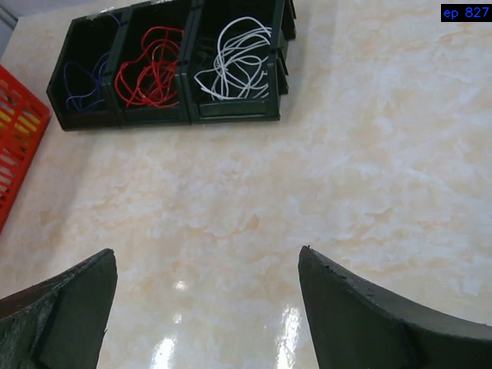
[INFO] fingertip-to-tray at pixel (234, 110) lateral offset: right: 2.7 cm
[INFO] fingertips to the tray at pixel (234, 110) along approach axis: 28.6 cm
